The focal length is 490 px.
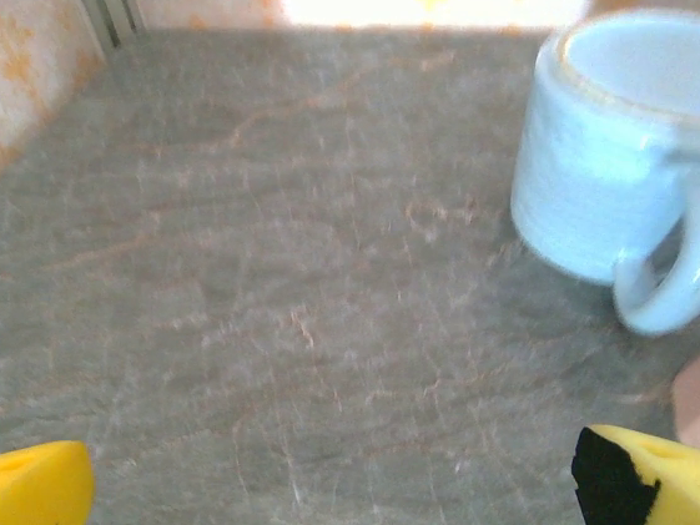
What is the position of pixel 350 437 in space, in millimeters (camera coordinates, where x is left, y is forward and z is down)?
(0, 191, 68)

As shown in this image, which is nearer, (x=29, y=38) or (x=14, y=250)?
(x=14, y=250)

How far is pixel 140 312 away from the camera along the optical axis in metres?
0.234

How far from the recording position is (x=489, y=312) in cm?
22.8

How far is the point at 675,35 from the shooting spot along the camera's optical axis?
0.214m

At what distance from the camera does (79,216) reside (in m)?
0.281

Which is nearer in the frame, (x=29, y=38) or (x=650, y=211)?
(x=650, y=211)

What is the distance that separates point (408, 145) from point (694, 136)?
0.539 feet

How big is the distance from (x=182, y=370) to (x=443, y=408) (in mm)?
113

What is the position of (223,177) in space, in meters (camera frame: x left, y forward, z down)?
(0.078, 0.299, -0.052)

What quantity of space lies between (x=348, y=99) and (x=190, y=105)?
11.6 cm

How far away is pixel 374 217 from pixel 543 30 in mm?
258

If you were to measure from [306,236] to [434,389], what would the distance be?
10.7 cm

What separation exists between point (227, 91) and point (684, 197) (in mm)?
300

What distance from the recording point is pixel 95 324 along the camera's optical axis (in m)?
0.229

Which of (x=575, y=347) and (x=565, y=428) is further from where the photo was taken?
(x=575, y=347)

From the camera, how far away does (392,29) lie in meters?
0.423

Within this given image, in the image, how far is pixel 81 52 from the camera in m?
0.433

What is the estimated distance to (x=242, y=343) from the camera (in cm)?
22.0

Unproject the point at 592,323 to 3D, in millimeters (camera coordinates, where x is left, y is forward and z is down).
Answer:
(-107, 222, 27)

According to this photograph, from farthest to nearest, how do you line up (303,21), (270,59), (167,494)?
(303,21) > (270,59) > (167,494)

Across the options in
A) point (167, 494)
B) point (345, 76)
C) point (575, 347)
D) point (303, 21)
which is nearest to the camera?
point (167, 494)

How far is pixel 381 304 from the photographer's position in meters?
0.232
